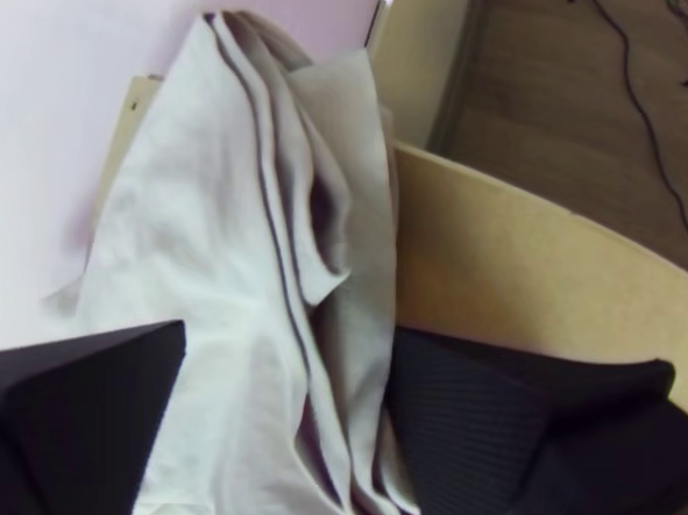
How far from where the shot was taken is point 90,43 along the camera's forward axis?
0.768 ft

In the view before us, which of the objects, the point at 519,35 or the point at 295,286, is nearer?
the point at 295,286

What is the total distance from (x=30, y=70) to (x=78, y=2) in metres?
0.07

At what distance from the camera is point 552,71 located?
0.88m

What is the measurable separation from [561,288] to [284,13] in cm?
40.2

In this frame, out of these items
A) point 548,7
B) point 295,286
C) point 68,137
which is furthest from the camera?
point 548,7

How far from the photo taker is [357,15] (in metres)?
0.47

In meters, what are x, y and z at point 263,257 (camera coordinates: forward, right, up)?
(0.118, -0.024, 0.000)

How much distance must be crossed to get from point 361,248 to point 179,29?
0.31m

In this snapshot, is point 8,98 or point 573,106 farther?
point 573,106

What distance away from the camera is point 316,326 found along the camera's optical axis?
11.8 centimetres

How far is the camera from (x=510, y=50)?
0.93 metres

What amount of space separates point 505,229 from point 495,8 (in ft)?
3.73

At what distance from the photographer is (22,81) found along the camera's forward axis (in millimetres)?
203

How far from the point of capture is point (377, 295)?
0.381ft

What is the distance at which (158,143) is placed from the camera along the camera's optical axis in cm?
13.9

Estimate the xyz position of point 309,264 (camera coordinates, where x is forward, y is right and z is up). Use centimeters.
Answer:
(11.2, -1.0, -0.2)

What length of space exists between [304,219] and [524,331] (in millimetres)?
81

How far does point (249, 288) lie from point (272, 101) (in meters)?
0.06

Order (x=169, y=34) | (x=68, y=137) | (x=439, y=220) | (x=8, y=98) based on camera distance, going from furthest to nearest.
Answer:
(x=169, y=34)
(x=68, y=137)
(x=8, y=98)
(x=439, y=220)

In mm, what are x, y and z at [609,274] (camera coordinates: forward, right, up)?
(108, 86, -7)

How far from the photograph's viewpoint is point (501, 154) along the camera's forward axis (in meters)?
0.97

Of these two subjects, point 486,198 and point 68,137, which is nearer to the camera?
point 486,198
